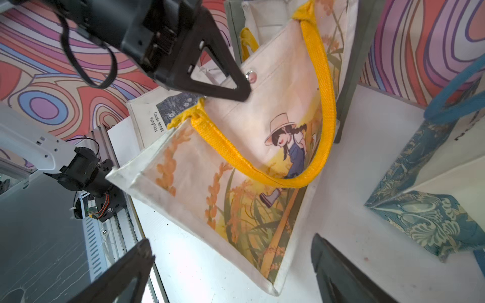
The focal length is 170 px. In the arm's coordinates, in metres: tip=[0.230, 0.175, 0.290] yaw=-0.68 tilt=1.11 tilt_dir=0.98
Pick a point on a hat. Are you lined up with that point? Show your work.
Hat: pixel (281, 122)
Going straight down, the gripper lands at: (260, 274)
Offset right in the picture ≈ 0.049 m
Offset up in the picture ≈ 0.144 m
Picture right, in the arm's axes = (cos(yaw), sin(yaw)) = (cos(-0.68), sin(-0.68)) = (0.778, -0.629)
Picture up, in the arm's axes = (-sin(yaw), cos(yaw)) = (0.629, 0.778)
Move = offset right * picture right + offset up * picture up = 0.049 * (0.778, -0.629) + 0.144 * (0.629, 0.778) = (0.129, 0.081) m
Target = tip + move = (0.230, 0.175) + (0.129, 0.081) = (0.359, 0.256) m
Distance to move = sqrt(0.129^2 + 0.081^2) = 0.152 m
Lined up (within 0.02 m)? 0.152 >= 0.02, so no
